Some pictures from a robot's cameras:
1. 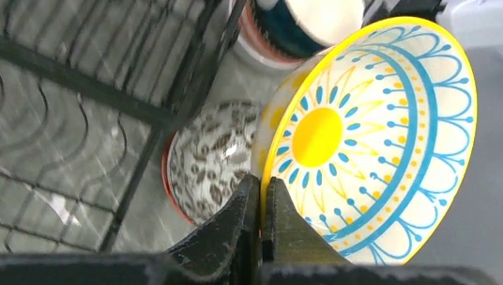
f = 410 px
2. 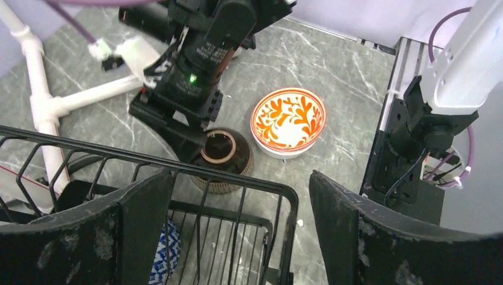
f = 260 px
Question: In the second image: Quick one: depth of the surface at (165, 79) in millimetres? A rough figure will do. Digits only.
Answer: 307

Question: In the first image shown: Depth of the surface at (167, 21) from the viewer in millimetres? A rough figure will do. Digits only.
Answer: 447

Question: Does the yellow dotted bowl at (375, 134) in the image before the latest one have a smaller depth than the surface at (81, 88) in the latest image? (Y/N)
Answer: Y

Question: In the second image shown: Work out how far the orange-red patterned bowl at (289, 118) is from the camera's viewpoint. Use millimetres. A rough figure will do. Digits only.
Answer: 442

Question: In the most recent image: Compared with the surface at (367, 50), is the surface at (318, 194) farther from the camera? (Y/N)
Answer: N

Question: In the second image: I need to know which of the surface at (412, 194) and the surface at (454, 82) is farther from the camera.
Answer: surface at (412, 194)

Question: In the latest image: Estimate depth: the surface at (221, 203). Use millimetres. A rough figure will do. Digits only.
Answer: 403

